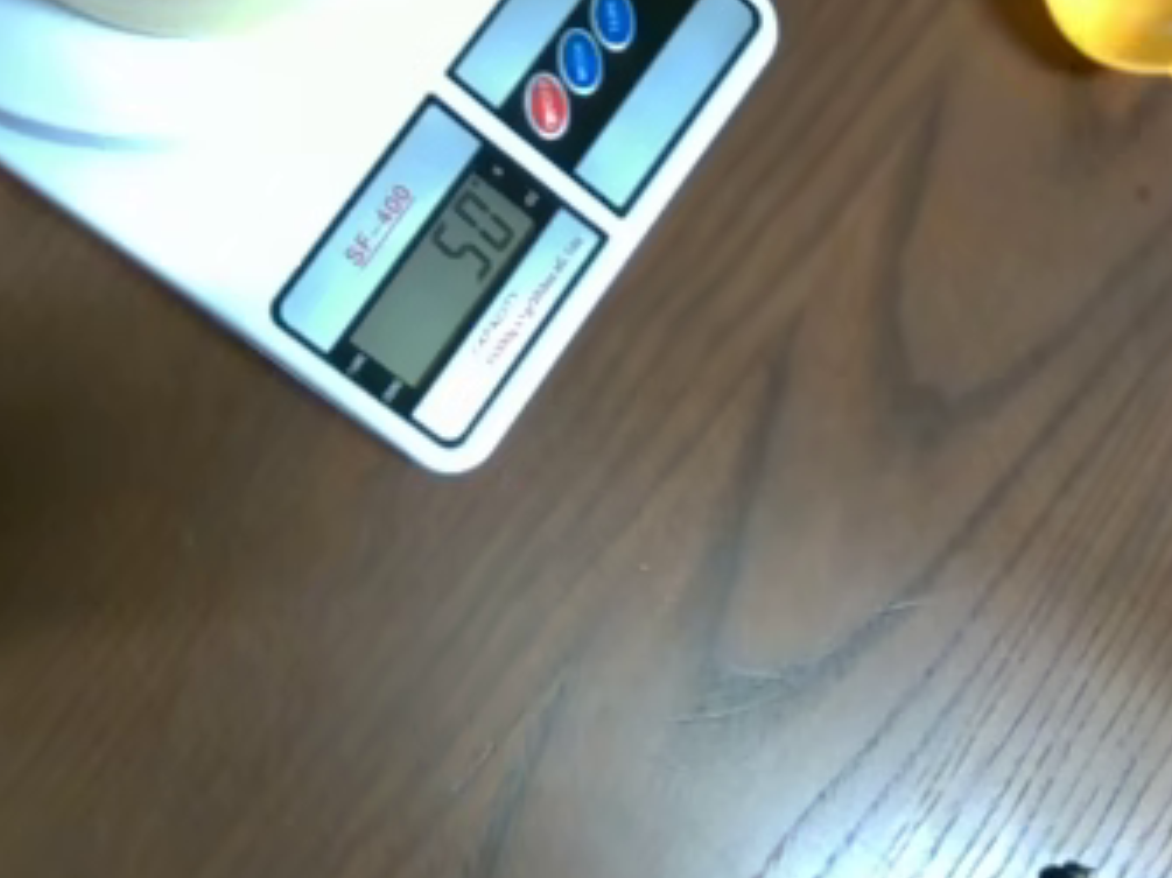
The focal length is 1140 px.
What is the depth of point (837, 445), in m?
0.306
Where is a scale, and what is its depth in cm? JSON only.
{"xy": [390, 169], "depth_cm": 27.2}
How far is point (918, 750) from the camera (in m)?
0.305
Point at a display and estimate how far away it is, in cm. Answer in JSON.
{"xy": [460, 260], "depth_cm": 27.6}
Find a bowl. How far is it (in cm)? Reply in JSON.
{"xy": [218, 1], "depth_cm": 22.2}
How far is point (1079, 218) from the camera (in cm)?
31.9
